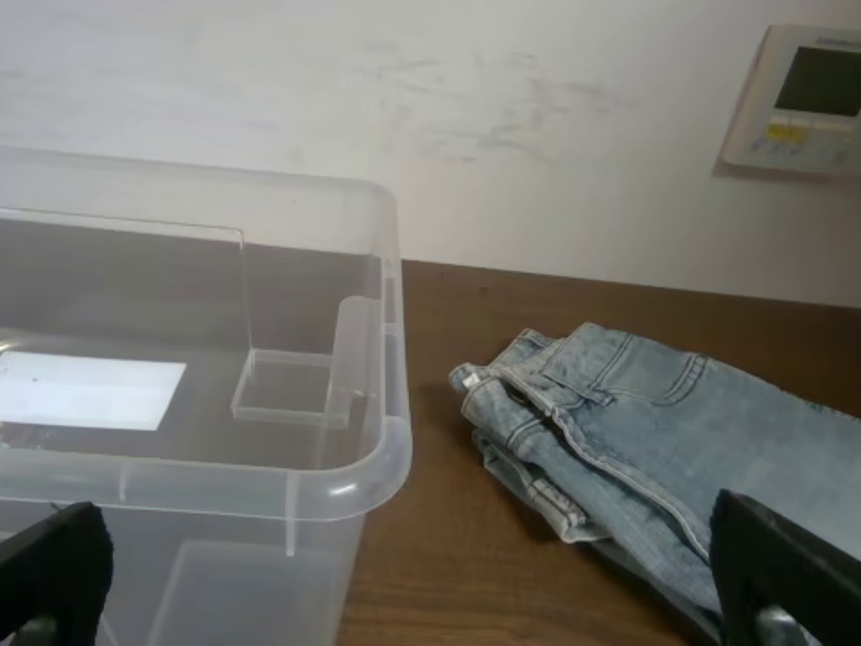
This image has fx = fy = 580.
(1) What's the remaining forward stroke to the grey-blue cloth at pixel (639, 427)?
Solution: Along where the gripper points, the separation between its tips and the grey-blue cloth at pixel (639, 427) is 23 centimeters.
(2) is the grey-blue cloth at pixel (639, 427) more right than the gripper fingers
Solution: yes
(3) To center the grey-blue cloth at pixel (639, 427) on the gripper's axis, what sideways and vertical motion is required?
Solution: To line the gripper up with the grey-blue cloth at pixel (639, 427) in its own frame, it should move 15 centimeters to the right and 14 centimeters down.
